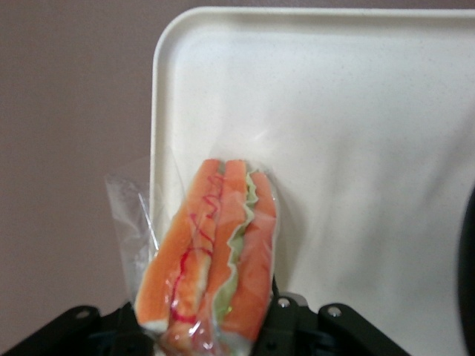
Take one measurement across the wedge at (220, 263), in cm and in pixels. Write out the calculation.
Physical size ≈ 4.6 cm
Edge pixels: (162, 242), (271, 281)
Size in the image = √((271 − 162)² + (281 − 242)²) = 116 px
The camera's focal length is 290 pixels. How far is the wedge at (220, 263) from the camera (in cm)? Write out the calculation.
Distance from the camera = focal length × physical size ÷ size in the image = 290 × 4.6 ÷ 116 = 11.5 cm
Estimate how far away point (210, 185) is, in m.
0.145
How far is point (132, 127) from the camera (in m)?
0.208
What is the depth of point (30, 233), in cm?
26.4
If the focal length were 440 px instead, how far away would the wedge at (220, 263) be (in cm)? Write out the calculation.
Distance from the camera = focal length × physical size ÷ size in the image = 440 × 4.6 ÷ 116 = 17.4 cm
